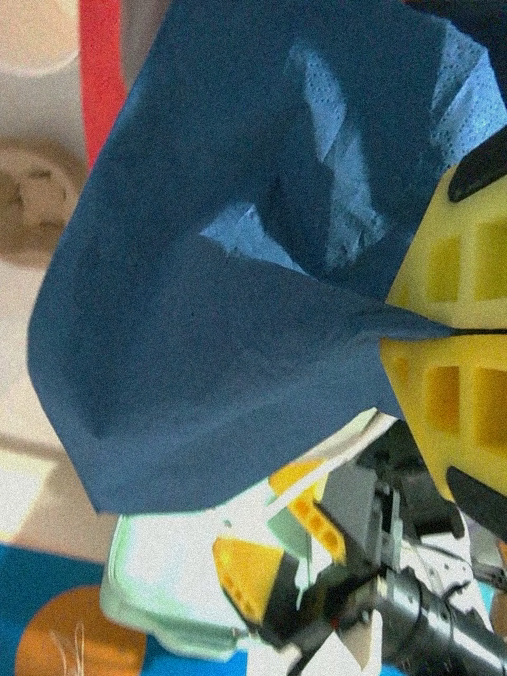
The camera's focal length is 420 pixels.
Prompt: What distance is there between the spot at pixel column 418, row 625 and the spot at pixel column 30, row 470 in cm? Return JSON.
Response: {"answer_cm": 66.0}

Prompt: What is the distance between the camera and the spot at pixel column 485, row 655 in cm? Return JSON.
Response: {"answer_cm": 26.9}

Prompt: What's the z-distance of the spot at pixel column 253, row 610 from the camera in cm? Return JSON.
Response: {"answer_cm": 30.2}

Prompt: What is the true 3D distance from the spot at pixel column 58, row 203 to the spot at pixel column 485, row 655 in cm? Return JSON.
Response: {"answer_cm": 48.3}

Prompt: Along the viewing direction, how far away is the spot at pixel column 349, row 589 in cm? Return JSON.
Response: {"answer_cm": 27.2}

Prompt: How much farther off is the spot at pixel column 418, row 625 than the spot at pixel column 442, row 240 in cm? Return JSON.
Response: {"answer_cm": 19.9}

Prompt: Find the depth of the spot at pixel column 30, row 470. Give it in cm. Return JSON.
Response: {"answer_cm": 70.7}

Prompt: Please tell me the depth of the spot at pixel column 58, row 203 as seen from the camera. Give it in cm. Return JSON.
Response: {"answer_cm": 38.2}

